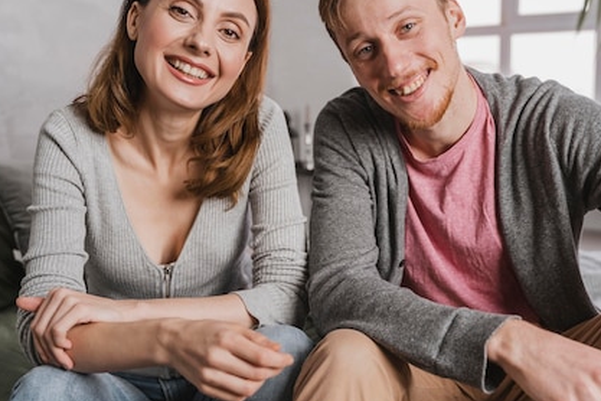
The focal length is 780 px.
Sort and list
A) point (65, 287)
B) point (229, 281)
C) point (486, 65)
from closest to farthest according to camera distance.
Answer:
point (65, 287) → point (229, 281) → point (486, 65)

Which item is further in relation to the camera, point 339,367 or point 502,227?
point 502,227

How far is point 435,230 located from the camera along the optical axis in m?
1.37

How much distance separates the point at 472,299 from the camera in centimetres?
135

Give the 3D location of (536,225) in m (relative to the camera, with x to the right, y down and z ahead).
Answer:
(0.39, 0.04, 1.30)

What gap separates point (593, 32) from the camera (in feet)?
14.9

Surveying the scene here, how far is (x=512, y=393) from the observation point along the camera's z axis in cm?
125

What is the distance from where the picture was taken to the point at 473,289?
53.5 inches

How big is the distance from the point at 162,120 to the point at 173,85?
96 millimetres

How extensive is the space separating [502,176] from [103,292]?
0.74m

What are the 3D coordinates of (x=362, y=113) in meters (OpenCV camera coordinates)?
(0.11, -0.16, 1.45)

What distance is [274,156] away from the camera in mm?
1441

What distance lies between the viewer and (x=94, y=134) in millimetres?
1402

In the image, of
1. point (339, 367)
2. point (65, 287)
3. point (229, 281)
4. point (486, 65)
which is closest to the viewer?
point (339, 367)

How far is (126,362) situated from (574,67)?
4.00 m

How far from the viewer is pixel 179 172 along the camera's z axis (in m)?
1.44

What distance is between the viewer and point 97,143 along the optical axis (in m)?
1.39

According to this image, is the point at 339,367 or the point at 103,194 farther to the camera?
the point at 103,194

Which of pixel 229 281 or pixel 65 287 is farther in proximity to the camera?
pixel 229 281

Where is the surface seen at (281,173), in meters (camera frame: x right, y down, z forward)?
(-0.03, -0.05, 1.44)

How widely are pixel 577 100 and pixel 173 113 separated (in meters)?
0.69

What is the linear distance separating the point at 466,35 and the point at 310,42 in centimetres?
119

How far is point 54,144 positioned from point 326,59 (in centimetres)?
284
